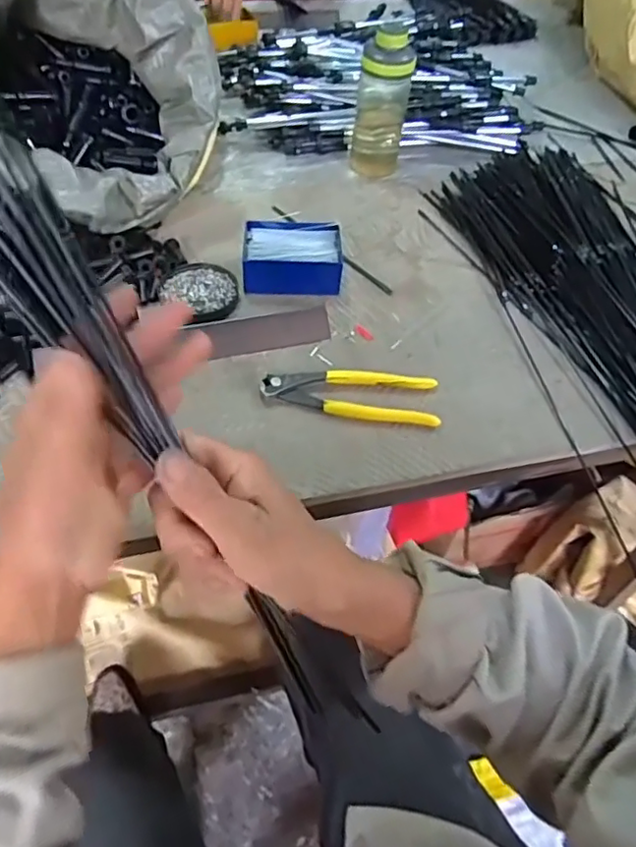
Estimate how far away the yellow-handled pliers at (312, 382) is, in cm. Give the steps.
Edge pixels: (262, 398), (437, 416)
True span across the line of sight: about 16.3 cm
Span in pixels = sqrt((437 - 262)^2 + (416 - 398)^2) = 176 px
Focal length: about 590 px
Distance = focal length * true span / span in pixels = 590 * 16.3 / 176 = 54.6 cm
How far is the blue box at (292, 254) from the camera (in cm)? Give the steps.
Edge pixels: (242, 258), (342, 258)
True span across the line of sight: about 11.4 cm
Span in pixels = 342 - 242 = 100 px
Distance = focal length * true span / span in pixels = 590 * 11.4 / 100 = 67.3 cm
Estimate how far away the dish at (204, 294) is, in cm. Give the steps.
Edge pixels: (160, 295), (240, 295)
True span across the line of sight: about 8.7 cm
Span in pixels = 240 - 160 = 80 px
Distance = focal length * true span / span in pixels = 590 * 8.7 / 80 = 64.2 cm
